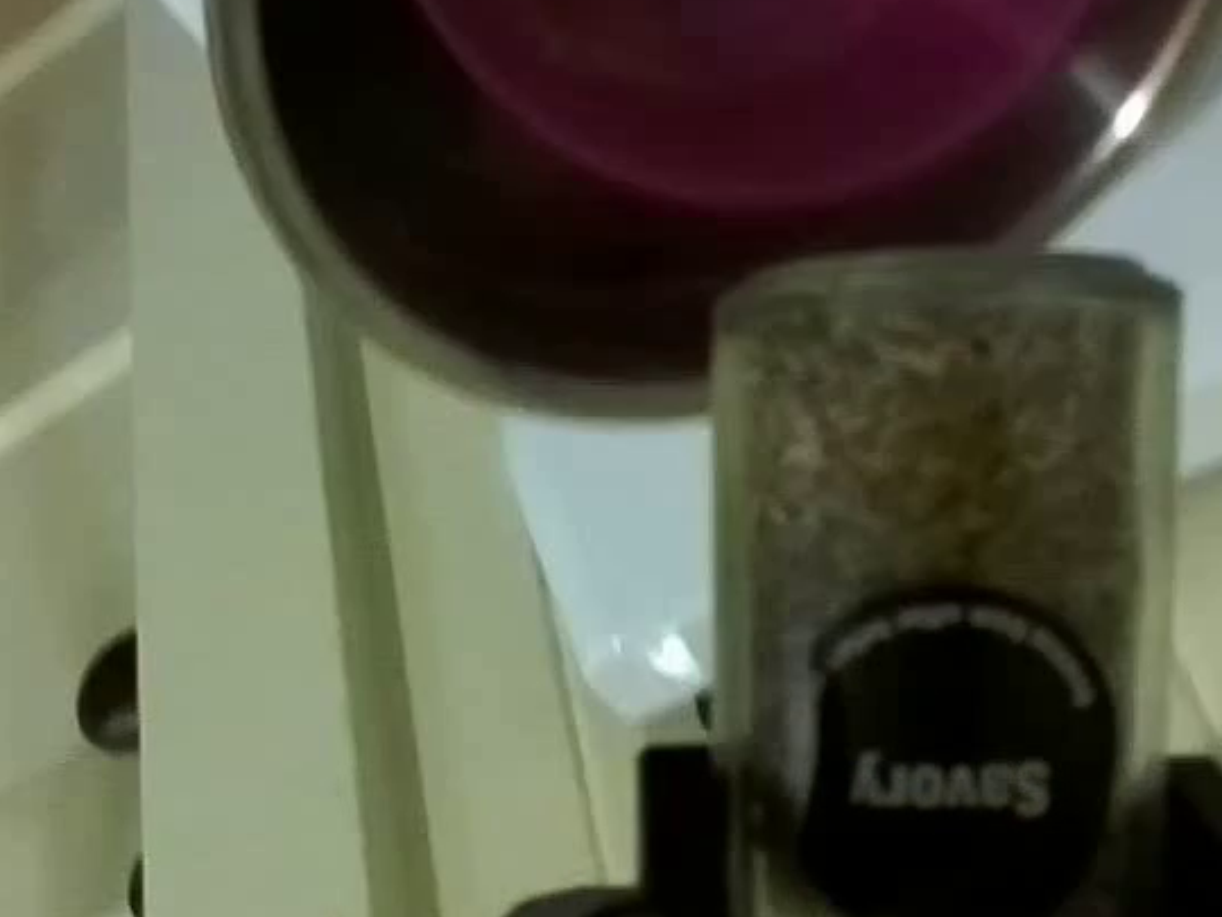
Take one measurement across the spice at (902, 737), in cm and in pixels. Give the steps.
Actual size: about 3.9 cm
Edge pixels: (717, 734), (1165, 742)
Size in pixels = sqrt((1165 - 717)^2 + (742 - 734)^2) = 448 px
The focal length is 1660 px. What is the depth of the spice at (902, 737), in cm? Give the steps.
Distance from the camera = focal length * actual size / size in pixels = 1660 * 3.9 / 448 = 14.5 cm
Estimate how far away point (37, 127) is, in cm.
111.8
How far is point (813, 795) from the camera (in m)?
0.143
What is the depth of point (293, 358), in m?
0.626
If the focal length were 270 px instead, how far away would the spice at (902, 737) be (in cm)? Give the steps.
Distance from the camera = focal length * actual size / size in pixels = 270 * 3.9 / 448 = 2.4 cm
